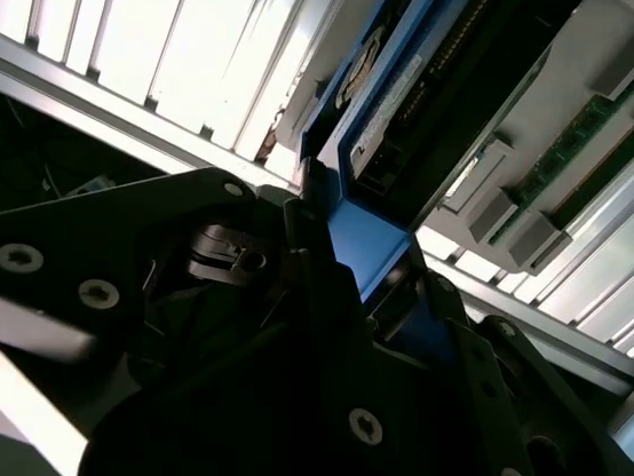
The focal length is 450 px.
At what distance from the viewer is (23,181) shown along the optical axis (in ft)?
4.018

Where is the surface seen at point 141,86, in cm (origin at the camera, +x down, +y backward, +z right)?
(-9.7, -28.6, -11.2)

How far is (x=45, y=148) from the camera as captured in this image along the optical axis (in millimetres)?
1182

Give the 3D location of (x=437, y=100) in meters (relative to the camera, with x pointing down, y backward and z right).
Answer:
(-0.037, -0.123, 0.033)

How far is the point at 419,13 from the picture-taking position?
13.1 cm

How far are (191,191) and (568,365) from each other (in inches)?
15.28

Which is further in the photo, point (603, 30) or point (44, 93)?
point (44, 93)

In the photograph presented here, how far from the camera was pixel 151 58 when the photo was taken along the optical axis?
0.911 ft

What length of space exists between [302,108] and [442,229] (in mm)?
127

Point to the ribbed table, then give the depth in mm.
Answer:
(150, 47), 274 mm

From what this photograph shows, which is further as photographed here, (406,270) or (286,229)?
(406,270)

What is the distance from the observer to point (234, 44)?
27.2cm

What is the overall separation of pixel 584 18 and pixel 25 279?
295mm

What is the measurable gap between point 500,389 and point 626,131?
262 millimetres

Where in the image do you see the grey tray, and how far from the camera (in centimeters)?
(618, 36), 25.4 centimeters

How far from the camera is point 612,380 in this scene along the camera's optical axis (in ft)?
1.270

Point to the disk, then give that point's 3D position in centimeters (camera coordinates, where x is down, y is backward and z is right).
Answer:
(446, 104), at (-3.6, -12.3, 3.5)

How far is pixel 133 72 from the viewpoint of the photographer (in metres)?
0.282

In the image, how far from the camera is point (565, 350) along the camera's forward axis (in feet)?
1.250

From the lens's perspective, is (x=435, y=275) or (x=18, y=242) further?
(x=435, y=275)
